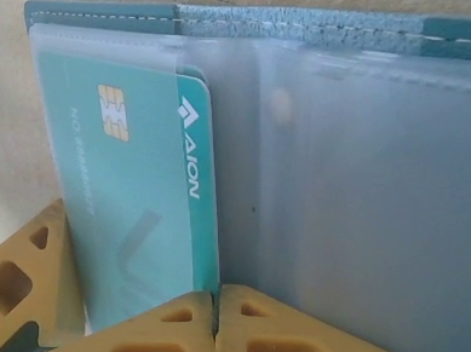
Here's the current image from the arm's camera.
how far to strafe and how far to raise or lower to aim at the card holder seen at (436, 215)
right 3.0 centimetres / up 3.4 centimetres
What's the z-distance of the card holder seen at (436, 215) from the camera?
6.6 centimetres
